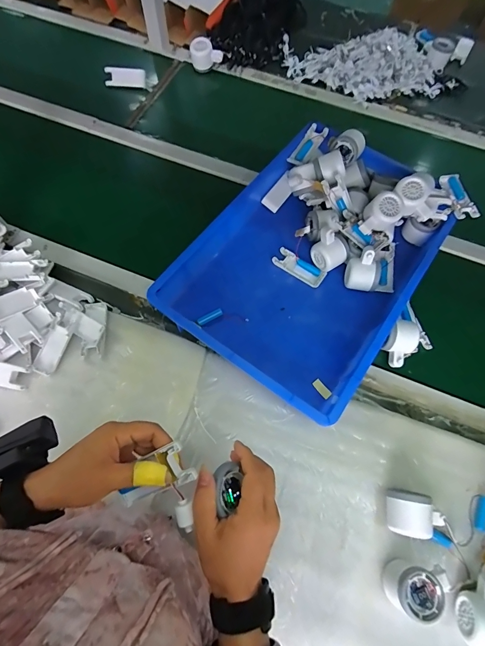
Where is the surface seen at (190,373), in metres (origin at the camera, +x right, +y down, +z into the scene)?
(-0.088, 0.087, 0.570)

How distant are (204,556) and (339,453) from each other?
292 millimetres

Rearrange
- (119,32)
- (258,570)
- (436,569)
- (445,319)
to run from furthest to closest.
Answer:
(119,32)
(445,319)
(436,569)
(258,570)

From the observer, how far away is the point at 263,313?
62.1 centimetres

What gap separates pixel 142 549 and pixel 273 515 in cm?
14.9

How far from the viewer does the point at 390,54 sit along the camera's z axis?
867 millimetres

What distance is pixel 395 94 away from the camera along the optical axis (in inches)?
34.45

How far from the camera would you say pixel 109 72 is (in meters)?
0.85

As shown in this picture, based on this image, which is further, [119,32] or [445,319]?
[119,32]

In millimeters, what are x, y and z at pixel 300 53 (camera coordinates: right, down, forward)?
(160, -742, 919)

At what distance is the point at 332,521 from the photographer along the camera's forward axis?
496mm

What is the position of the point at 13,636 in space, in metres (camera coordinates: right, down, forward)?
(-0.137, 0.187, 0.200)

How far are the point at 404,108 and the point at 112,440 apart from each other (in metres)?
1.02

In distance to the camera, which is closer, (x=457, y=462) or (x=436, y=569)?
(x=436, y=569)

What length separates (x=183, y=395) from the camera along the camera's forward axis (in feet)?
1.84

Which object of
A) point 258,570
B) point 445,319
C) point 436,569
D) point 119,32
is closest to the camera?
point 258,570

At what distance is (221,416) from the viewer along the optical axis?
1.820 ft

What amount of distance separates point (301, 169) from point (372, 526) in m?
0.63

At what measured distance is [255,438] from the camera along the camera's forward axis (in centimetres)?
54.7

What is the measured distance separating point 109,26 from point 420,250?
3.408 ft

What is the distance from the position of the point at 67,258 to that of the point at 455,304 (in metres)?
0.84

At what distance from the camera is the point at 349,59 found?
0.86 metres

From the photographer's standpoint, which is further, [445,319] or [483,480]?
[445,319]
